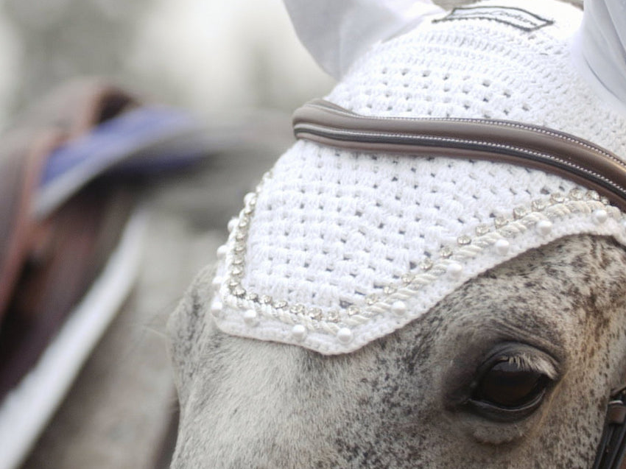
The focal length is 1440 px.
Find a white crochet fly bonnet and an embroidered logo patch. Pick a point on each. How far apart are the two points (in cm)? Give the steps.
White crochet fly bonnet: pixel (459, 67), depth ≈ 76.7 cm
Embroidered logo patch: pixel (498, 16), depth ≈ 80.7 cm
Gap across the image ≈ 3.7 cm
Depth gap = 80.7 − 76.7 = 4.0 cm
Total distance = √(gap across the image² + depth gap²) = √(3.7² + 4.0²) = 5.4 cm
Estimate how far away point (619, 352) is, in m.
0.728
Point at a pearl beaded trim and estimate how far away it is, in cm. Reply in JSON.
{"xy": [418, 279], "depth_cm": 69.0}
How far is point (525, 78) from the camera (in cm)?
75.5
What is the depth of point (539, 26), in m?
0.796
